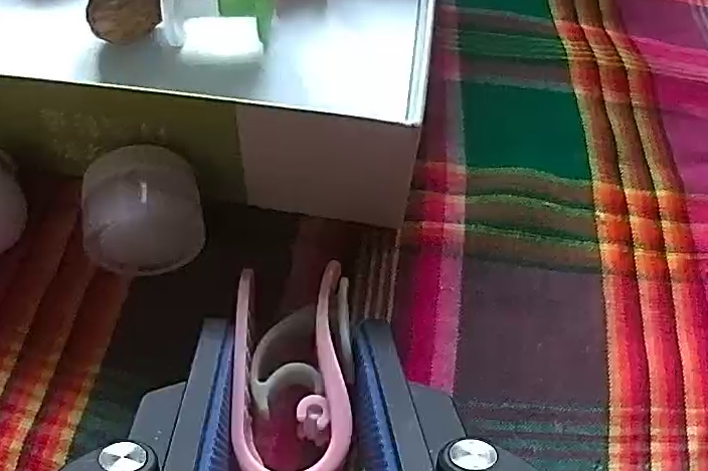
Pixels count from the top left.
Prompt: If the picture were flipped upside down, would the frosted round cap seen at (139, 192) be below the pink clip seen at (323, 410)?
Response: yes

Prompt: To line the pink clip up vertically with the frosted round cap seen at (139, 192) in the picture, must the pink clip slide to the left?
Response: yes

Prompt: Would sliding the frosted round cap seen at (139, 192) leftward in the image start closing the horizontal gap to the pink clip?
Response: no

